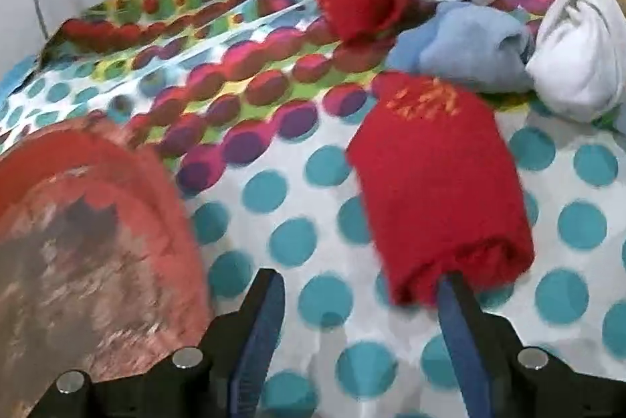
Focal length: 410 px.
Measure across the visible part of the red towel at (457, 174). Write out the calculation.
True size ≈ 6.0 cm
Opposite edges: (363, 204), (511, 158)
Size in pixels = √((511 − 363)² + (204 − 158)²) = 155 px
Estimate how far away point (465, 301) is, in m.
0.10
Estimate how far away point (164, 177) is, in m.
0.17
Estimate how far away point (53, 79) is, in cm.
28.8
